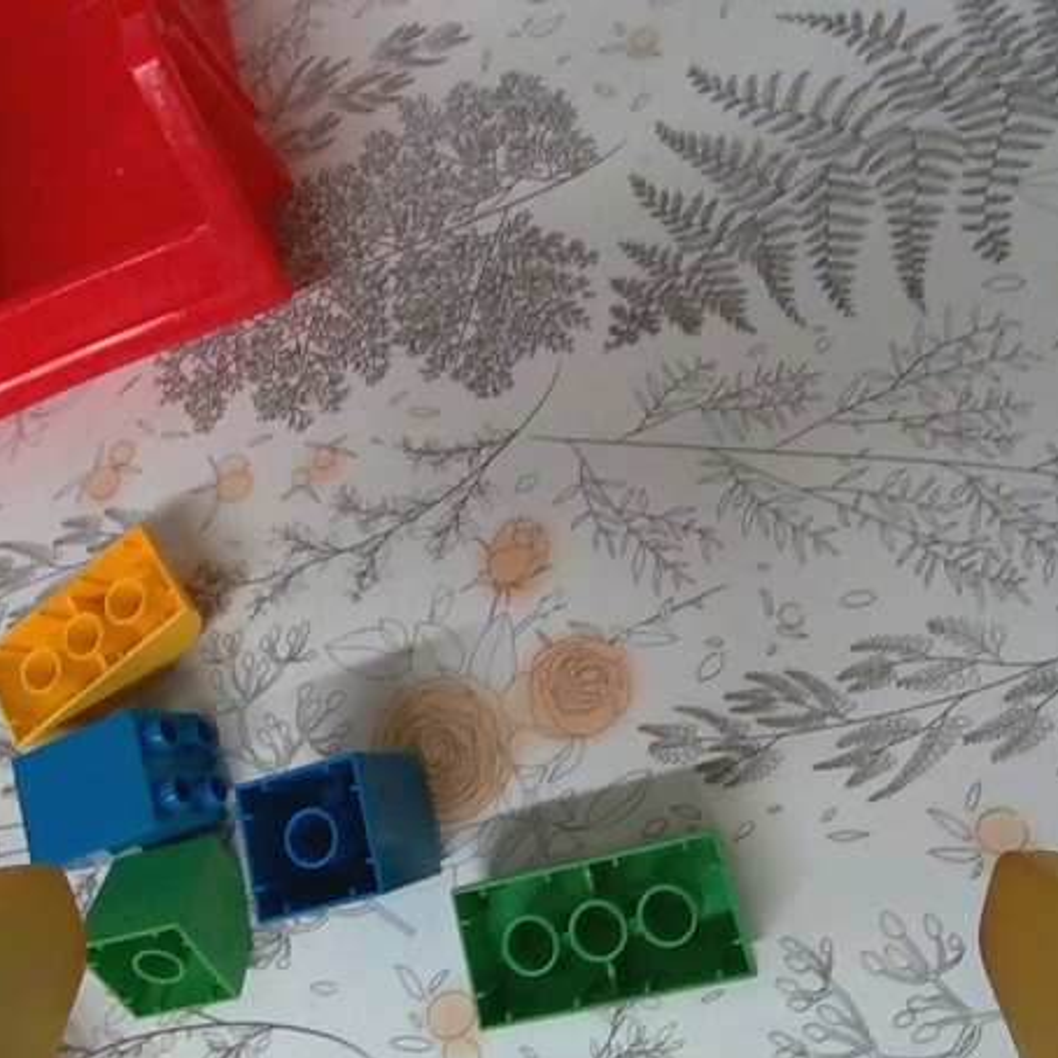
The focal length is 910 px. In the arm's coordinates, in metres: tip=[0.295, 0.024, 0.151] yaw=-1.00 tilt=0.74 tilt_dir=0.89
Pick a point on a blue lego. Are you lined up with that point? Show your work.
Blue lego: pixel (341, 828)
Going straight down, the gripper lands at: (670, 844)
Error right in the picture ≈ -0.071 m
Error up in the picture ≈ 0.004 m
Picture right, in the arm's axes = (cos(yaw), sin(yaw)) = (cos(-1.00), sin(-1.00)) = (0.540, -0.841)
Picture up, in the arm's axes = (-sin(yaw), cos(yaw)) = (0.841, 0.540)
Move = error right × picture right + error up × picture up = -0.071 × (0.540, -0.841) + 0.004 × (0.841, 0.540) = (-0.035, 0.062) m
Goal = tip + move = (0.295, 0.024) + (-0.035, 0.062) = (0.260, 0.086) m
Distance to move = √((-0.035)² + 0.062²) = 0.071 m
Lined up (within 0.02 m)? 0.071 ≥ 0.02, so no
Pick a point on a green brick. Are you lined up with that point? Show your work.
Green brick: pixel (642, 921)
Going straight down, the gripper lands at: (670, 844)
Error right in the picture ≈ -0.007 m
Error up in the picture ≈ -0.017 m
Picture right, in the arm's axes = (cos(yaw), sin(yaw)) = (cos(-1.00), sin(-1.00)) = (0.540, -0.841)
Picture up, in the arm's axes = (-sin(yaw), cos(yaw)) = (0.841, 0.540)
Move = error right × picture right + error up × picture up = -0.007 × (0.540, -0.841) + (-0.017) × (0.841, 0.540) = (-0.018, -0.003) m
Goal = tip + move = (0.295, 0.024) + (-0.018, -0.003) = (0.277, 0.021) m
Distance to move = √((-0.018)² + (-0.003)²) = 0.018 m
Lined up (within 0.02 m)? 0.018 < 0.02, so yes
